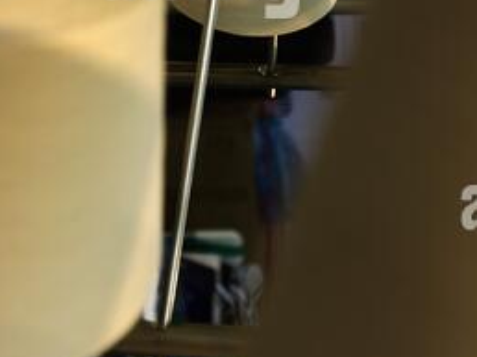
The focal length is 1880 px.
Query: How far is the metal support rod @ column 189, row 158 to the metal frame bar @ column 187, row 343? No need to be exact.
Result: 13 centimeters
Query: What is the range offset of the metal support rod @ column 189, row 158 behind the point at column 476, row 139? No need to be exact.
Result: 39 centimeters
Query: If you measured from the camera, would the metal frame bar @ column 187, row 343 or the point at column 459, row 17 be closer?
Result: The point at column 459, row 17
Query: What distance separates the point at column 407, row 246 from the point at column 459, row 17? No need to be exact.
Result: 11 centimeters
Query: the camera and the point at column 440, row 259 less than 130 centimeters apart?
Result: Yep
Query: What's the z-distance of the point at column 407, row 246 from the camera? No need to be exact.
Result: 89 centimeters
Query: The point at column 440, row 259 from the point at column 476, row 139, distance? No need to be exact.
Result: 6 centimeters
